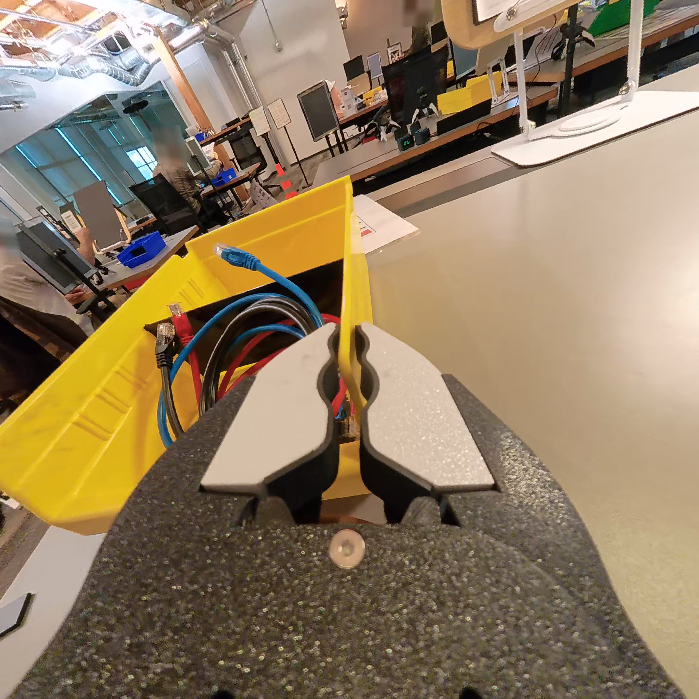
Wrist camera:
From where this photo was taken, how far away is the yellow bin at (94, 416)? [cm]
21
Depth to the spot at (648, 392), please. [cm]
16
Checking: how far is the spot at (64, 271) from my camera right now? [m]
1.43
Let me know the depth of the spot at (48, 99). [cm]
488
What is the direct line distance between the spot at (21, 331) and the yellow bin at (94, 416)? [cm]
183
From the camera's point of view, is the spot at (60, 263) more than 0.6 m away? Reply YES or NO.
YES
